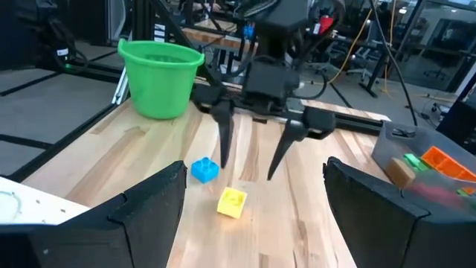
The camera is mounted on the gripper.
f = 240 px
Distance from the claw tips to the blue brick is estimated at 275mm.
